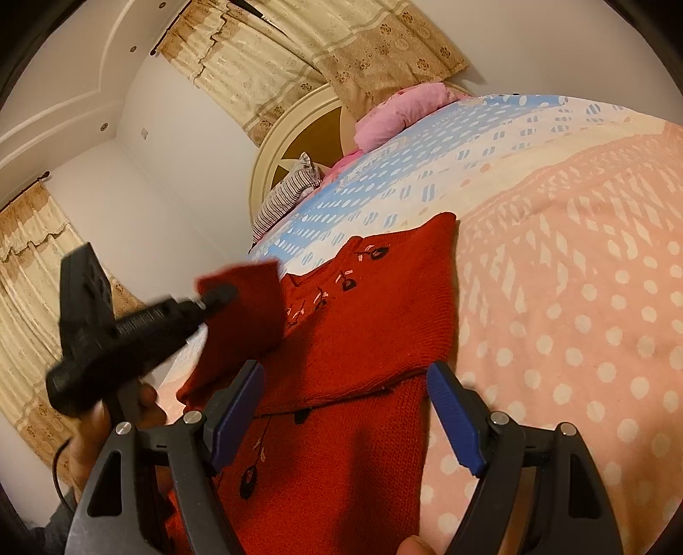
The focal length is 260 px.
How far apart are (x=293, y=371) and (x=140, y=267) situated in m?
2.147

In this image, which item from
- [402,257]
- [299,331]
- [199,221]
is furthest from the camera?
[199,221]

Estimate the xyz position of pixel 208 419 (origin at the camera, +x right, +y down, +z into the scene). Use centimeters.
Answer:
(-4.3, 4.0, 7.0)

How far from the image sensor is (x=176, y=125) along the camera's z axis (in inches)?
61.80

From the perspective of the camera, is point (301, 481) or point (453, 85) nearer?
point (301, 481)

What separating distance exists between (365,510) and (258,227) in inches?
68.60

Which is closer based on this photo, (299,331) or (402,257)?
(402,257)

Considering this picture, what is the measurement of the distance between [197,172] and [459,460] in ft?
8.149

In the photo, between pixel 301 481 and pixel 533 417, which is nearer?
pixel 533 417

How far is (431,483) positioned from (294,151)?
190.3cm

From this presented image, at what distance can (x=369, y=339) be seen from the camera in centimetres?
18.7

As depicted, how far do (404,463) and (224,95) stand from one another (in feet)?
7.135

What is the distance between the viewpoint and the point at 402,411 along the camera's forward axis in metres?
0.124

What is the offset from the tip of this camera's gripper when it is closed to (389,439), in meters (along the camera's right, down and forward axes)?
(0.022, 0.036, -0.012)

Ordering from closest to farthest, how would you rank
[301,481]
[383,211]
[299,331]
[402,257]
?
[301,481], [402,257], [299,331], [383,211]

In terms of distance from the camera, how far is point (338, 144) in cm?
152.6

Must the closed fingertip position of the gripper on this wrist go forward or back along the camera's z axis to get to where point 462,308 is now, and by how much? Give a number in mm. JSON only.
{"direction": "forward", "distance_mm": 29}

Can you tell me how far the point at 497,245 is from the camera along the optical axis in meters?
0.171

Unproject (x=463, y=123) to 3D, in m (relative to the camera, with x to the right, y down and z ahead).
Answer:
(0.281, -0.401, 0.472)

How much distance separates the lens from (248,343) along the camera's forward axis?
251mm

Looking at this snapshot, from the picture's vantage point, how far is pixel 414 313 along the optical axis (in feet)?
0.557

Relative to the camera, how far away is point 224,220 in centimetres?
212.7

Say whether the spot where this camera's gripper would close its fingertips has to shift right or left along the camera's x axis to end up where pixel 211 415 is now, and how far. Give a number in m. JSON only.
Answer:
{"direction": "left", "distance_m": 0.044}

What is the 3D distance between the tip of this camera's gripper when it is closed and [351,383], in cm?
3.9

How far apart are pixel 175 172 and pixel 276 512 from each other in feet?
8.641

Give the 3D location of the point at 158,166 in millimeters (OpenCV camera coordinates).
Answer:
(-1779, -1235, 1839)

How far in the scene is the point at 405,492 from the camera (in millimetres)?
91
